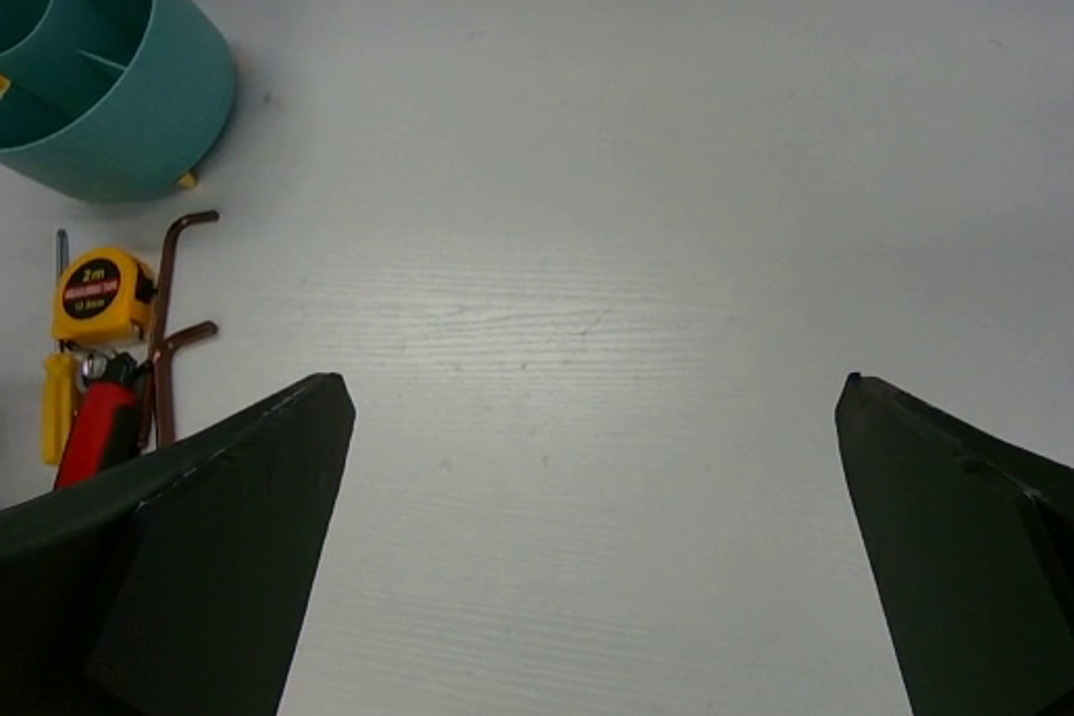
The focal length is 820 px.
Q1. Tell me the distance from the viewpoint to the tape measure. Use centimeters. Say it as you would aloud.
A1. Forty-eight centimetres

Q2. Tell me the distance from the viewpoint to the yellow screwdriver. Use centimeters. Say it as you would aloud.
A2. Forty-eight centimetres

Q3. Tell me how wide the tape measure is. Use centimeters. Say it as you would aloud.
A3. Six centimetres

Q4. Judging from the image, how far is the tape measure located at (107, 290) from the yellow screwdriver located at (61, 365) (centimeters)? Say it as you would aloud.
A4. Five centimetres

